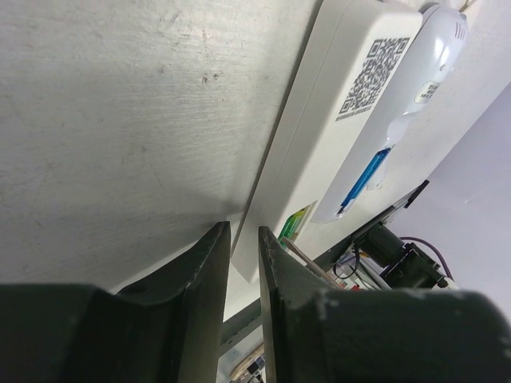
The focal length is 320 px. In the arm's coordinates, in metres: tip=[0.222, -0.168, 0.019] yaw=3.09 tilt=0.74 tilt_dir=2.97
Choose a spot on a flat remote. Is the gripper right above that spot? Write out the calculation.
Flat remote: pixel (319, 144)
Spot straight below the gripper: (230, 218)
Error right in the picture: about 0.029 m
Error up in the picture: about 0.049 m
Picture right, in the arm's axes = (cos(yaw), sin(yaw)) = (cos(3.09), sin(3.09)) = (-0.999, 0.052)
Picture up, in the arm's axes = (-sin(yaw), cos(yaw)) = (-0.052, -0.999)
Move = error right * picture right + error up * picture up = 0.029 * (-0.999, 0.052) + 0.049 * (-0.052, -0.999) = (-0.032, -0.047) m
Goal = tip + move = (0.222, -0.168) + (-0.032, -0.047) = (0.190, -0.215) m
Distance to move = sqrt((-0.032)^2 + (-0.047)^2) = 0.057 m
Lined up (within 0.02 m)? 0.057 >= 0.02, so no
